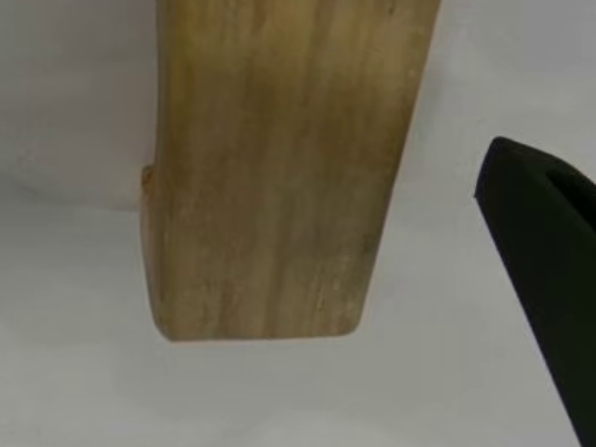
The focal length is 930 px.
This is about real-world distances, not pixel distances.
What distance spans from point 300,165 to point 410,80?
16mm

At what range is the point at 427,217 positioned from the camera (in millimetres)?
170

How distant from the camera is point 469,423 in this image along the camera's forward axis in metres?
0.21

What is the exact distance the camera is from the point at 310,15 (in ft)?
0.34

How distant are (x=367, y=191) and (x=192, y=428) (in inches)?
3.66

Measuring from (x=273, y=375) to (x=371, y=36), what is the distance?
9.8cm

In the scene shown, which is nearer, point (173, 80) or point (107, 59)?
point (173, 80)

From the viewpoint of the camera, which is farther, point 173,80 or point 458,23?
point 458,23

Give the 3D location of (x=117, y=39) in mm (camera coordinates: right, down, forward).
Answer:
(-26, -27, 132)

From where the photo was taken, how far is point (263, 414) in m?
0.20

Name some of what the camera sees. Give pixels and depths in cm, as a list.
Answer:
- arched block (286, 97): 10.9 cm

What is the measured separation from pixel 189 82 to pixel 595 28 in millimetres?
74

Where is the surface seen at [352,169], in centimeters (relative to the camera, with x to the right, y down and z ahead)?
(0.6, -0.7, 11.8)

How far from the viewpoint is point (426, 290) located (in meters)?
0.18

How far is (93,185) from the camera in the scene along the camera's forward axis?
148 millimetres

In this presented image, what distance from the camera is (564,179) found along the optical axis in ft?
0.41

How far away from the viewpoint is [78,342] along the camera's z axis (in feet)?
0.56

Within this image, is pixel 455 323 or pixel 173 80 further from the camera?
pixel 455 323
